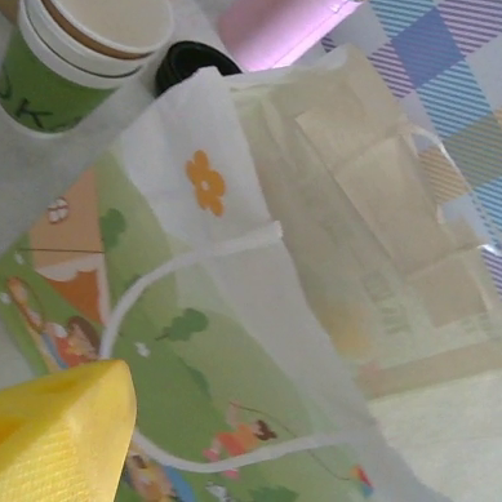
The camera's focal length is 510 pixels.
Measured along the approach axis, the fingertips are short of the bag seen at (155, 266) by 12.2 cm.
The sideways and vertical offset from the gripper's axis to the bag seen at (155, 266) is 7.4 cm to the left and 5.6 cm down.
